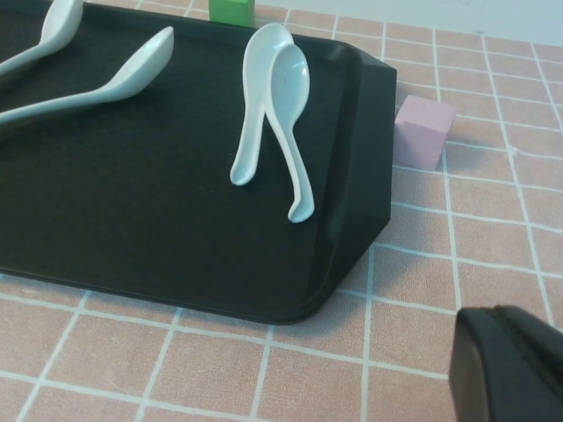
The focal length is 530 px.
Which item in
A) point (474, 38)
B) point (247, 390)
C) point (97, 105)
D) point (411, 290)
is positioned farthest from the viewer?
point (474, 38)

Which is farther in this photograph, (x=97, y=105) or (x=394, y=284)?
(x=97, y=105)

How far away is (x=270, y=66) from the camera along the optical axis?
1.246ft

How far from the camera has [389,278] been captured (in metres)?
0.301

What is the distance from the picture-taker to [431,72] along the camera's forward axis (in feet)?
1.567

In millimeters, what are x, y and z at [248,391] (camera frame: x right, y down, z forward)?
(-15, 83, 245)

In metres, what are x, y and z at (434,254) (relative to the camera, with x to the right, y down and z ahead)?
(0.091, 0.026, 0.318)

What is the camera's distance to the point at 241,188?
341 millimetres

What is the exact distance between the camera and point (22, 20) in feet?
1.563

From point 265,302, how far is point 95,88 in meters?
0.235

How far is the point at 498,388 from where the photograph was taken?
8.5cm

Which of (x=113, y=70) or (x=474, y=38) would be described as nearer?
(x=113, y=70)

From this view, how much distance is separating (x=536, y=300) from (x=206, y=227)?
0.626 feet

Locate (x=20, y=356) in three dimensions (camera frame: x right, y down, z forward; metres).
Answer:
(-0.123, 0.069, 0.248)

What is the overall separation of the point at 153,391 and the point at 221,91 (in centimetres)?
25.3

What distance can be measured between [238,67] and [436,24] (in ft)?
0.739

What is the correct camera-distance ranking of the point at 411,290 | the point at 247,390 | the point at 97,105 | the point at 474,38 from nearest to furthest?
1. the point at 247,390
2. the point at 411,290
3. the point at 97,105
4. the point at 474,38

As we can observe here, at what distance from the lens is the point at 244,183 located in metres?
0.341

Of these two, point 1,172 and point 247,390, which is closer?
point 247,390

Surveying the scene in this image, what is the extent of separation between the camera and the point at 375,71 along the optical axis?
0.407 metres

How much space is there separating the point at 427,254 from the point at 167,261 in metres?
0.152

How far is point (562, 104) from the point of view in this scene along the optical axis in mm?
457

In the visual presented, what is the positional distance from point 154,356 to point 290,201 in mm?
131
